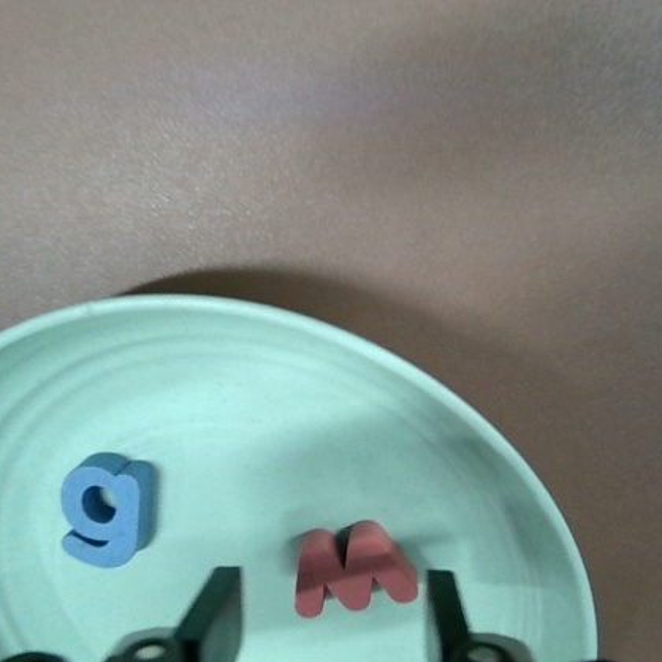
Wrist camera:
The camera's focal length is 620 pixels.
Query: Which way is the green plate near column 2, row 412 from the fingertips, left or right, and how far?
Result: Maybe 8.9 cm to the left.
